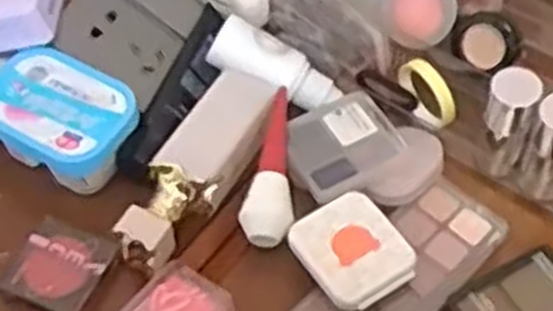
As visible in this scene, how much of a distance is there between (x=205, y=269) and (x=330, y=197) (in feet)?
0.26

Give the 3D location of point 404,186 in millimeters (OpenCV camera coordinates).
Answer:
(71, 17, 510)

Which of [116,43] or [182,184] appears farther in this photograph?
[116,43]

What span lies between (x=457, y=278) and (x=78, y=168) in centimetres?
21.3

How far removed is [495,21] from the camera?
0.53m

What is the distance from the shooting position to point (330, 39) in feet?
1.90

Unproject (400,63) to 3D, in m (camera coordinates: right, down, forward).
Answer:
(0.074, -0.055, 0.547)

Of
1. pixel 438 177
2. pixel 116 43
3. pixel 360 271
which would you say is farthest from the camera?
pixel 116 43

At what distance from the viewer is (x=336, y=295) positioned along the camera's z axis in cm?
46.5

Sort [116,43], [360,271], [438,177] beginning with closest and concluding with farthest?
[360,271] → [438,177] → [116,43]

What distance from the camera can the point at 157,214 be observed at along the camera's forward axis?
0.49 m

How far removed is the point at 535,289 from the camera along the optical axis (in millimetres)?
482

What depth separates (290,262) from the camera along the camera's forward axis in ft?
1.65

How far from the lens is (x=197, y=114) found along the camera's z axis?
52.4 cm

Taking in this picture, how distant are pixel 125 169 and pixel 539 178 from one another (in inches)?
9.23

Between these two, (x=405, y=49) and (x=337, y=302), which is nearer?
(x=337, y=302)

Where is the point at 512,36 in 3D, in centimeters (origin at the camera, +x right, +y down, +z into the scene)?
(13.7, -7.0, 53.8)

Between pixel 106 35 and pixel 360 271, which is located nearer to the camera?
pixel 360 271

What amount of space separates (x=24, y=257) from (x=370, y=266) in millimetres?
189

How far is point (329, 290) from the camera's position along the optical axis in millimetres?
467

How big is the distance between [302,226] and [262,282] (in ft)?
0.13

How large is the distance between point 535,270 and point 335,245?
106 millimetres

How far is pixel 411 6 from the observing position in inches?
21.30
